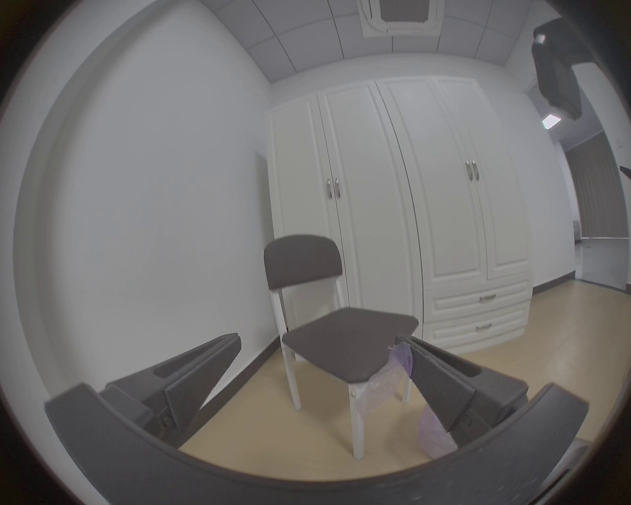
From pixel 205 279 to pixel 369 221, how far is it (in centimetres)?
87.1

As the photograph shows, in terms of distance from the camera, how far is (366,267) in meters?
0.871

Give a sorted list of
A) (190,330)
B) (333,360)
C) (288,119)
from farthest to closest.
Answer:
1. (288,119)
2. (190,330)
3. (333,360)

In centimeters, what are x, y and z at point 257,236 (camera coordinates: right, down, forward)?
(-42.4, -12.3, 119.5)

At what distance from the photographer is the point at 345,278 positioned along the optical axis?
0.906 metres

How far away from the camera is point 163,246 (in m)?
0.543

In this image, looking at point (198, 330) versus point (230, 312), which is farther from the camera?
point (230, 312)

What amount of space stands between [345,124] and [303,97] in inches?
15.88

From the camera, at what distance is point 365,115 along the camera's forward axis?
2.664 feet

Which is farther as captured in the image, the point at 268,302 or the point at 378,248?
the point at 268,302

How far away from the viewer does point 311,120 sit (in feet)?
2.975

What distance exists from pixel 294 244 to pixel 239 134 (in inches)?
41.44

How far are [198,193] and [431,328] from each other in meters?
1.429

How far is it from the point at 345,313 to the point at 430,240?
56.4 centimetres

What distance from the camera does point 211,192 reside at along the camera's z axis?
32.27 inches

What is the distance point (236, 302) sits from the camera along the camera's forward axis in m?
0.907

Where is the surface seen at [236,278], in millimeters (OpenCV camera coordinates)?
(-465, 149, 940)

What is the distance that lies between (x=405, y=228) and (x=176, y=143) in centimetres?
121.8

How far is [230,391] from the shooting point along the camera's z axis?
68.6 centimetres

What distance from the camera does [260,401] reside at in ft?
2.192

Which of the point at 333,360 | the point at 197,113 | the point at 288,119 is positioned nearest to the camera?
the point at 333,360

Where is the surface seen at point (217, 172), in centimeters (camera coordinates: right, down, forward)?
(-58.0, -47.8, 86.1)

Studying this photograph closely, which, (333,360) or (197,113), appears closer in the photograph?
(333,360)
